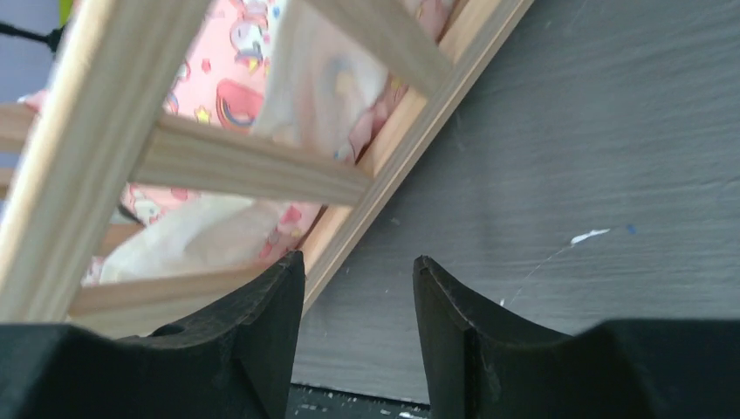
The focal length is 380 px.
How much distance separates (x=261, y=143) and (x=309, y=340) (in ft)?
1.018

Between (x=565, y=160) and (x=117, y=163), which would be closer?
(x=117, y=163)

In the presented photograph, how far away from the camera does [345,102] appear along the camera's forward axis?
8.71 inches

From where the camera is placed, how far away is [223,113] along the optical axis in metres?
0.248

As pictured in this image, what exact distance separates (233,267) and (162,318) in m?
0.054

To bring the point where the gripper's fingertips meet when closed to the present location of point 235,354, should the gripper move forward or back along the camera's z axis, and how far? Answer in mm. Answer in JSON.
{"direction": "back", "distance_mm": 80}

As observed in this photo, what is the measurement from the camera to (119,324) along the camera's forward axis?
0.179 m

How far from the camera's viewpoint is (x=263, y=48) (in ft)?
0.794

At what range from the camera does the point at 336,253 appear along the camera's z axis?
292 millimetres

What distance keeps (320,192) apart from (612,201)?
0.228 meters

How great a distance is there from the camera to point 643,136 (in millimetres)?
280

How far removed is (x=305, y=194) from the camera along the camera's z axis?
21.0 centimetres

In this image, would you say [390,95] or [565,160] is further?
[565,160]

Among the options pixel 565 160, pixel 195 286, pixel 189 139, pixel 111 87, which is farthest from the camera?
pixel 565 160

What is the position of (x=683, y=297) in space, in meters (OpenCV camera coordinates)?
(0.227, 0.059, 0.266)

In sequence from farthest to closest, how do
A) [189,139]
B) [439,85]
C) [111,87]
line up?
[439,85], [189,139], [111,87]

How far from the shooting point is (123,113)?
122mm

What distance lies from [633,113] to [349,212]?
22.9 centimetres

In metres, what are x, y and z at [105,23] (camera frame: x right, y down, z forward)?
(-0.073, -0.053, 0.104)

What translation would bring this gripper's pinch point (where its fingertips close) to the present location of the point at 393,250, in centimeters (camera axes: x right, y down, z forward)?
(3.2, 1.8, 23.0)

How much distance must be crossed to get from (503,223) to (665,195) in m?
0.115

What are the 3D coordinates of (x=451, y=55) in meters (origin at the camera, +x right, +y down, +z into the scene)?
(0.053, -0.097, 0.230)

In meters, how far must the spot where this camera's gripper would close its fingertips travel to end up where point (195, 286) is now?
0.111

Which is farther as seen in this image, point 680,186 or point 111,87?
point 680,186

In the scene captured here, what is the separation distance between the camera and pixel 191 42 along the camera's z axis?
123mm

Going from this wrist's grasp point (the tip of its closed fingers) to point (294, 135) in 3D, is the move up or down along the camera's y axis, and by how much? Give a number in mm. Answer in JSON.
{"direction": "up", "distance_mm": 61}

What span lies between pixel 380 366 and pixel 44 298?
0.302 metres
